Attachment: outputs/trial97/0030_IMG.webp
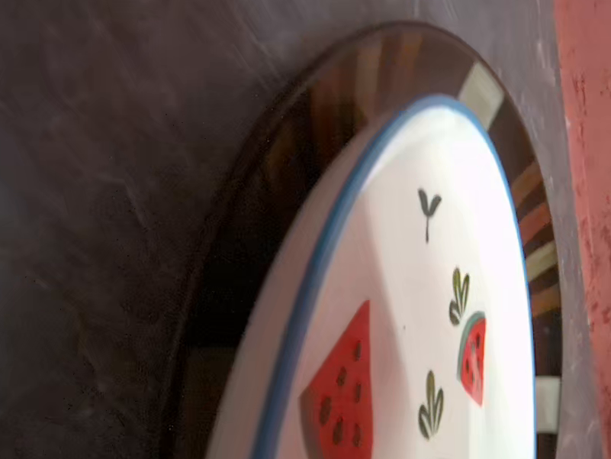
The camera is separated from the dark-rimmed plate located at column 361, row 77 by 12.8 centimetres.
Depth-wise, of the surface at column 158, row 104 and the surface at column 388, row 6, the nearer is the surface at column 158, row 104.
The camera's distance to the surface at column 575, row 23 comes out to 34.8 centimetres.
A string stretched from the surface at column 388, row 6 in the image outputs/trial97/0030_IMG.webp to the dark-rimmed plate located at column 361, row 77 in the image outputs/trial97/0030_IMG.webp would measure 7.0 centimetres.
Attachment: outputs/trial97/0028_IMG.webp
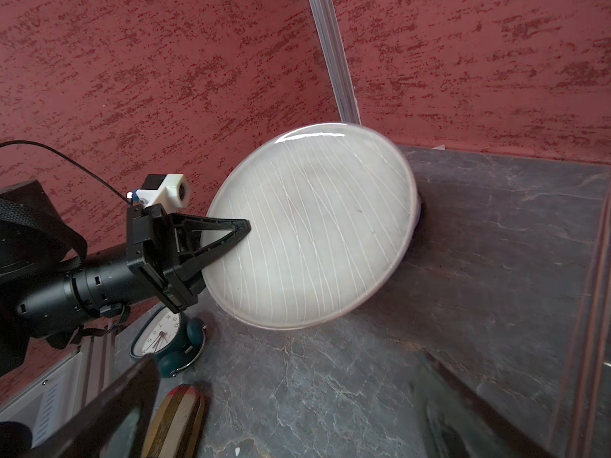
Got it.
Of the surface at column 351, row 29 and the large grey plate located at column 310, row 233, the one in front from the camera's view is the large grey plate located at column 310, row 233.
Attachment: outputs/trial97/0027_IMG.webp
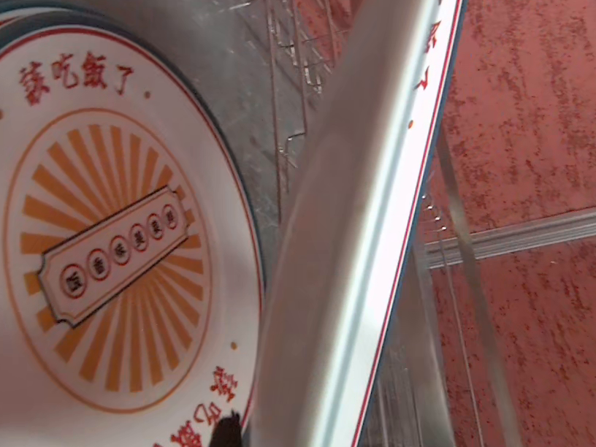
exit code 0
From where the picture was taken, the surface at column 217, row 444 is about 8.9 centimetres away.
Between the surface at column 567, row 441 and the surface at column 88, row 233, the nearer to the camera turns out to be the surface at column 88, row 233.
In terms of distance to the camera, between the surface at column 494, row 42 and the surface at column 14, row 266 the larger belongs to the surface at column 494, row 42.
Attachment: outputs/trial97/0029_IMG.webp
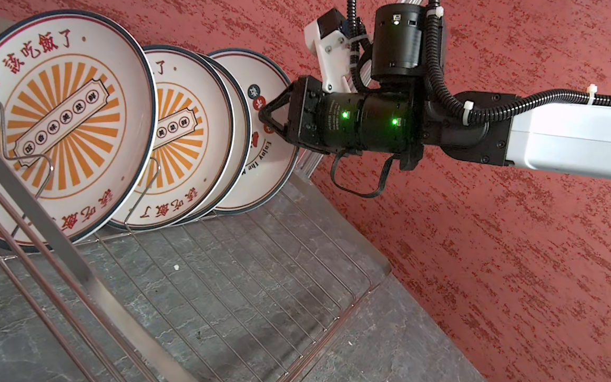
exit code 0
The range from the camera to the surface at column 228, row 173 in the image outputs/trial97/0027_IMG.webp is 26.9 centimetres.
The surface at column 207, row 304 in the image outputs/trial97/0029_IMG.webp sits 38.6 centimetres from the camera.
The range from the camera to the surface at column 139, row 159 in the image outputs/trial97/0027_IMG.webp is 21.5 centimetres.
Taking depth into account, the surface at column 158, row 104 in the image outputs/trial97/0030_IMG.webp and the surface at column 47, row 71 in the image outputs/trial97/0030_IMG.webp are 2.1 centimetres apart.
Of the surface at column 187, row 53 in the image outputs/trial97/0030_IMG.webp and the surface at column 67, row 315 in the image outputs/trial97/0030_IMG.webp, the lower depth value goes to the surface at column 67, row 315 in the image outputs/trial97/0030_IMG.webp.
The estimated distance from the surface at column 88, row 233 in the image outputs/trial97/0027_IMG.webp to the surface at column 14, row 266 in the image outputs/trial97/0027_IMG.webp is 3.3 centimetres.
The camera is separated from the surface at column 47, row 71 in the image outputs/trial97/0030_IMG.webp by 10.2 centimetres.
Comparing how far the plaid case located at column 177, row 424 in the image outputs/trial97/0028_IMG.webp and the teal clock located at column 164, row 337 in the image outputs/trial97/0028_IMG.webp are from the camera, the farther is the teal clock.
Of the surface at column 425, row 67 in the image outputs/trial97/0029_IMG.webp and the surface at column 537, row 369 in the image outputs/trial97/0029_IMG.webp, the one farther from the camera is the surface at column 537, row 369 in the image outputs/trial97/0029_IMG.webp.
